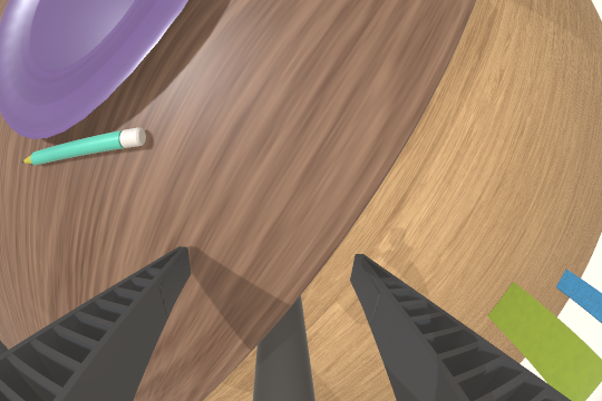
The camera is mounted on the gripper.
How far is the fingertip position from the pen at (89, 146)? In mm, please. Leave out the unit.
112
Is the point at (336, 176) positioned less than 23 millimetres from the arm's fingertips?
No
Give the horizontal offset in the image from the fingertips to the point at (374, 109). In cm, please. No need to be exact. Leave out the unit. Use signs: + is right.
+5
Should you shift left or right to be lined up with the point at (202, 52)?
left
